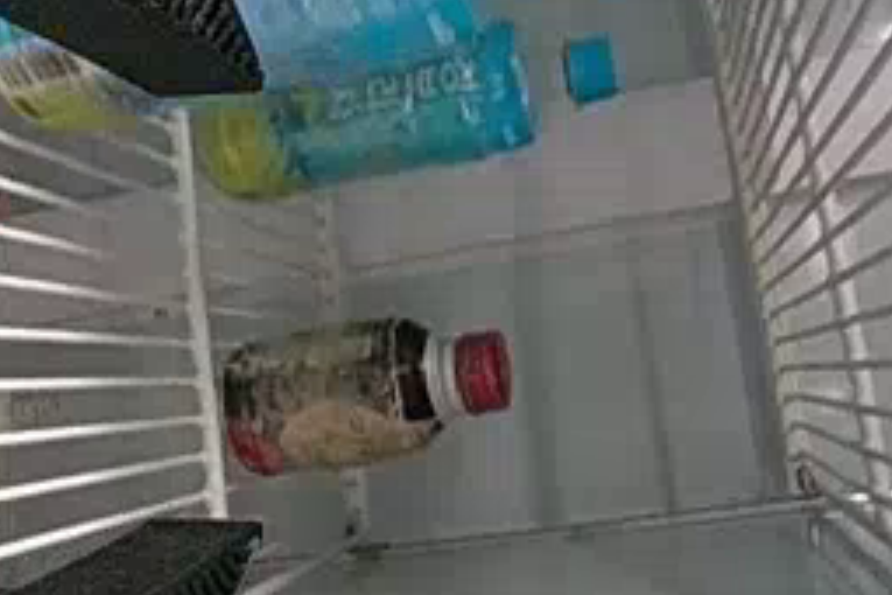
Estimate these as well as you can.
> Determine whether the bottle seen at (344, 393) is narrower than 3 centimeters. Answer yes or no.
No.
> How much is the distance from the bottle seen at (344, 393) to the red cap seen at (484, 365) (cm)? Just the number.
6.3
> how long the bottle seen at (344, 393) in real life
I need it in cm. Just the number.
13.0
